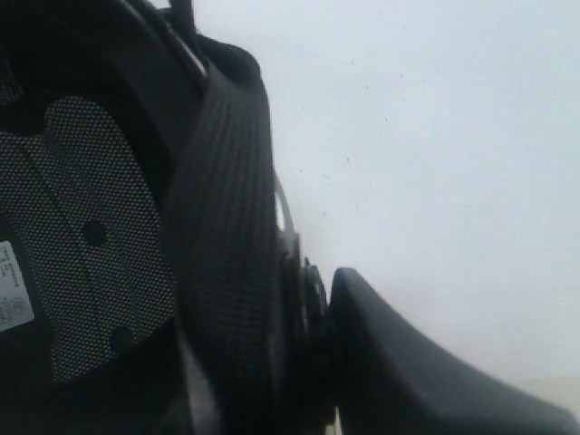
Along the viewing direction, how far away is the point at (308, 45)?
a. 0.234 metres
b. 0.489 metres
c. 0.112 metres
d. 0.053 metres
b
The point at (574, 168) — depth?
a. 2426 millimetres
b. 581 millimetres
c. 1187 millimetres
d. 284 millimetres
b
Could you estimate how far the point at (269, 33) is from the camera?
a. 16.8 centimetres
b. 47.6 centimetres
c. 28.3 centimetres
b
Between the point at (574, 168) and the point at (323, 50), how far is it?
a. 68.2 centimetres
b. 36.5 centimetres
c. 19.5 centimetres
b
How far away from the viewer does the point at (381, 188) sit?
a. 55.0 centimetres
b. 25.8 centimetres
a
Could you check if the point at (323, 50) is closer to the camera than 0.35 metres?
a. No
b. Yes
a
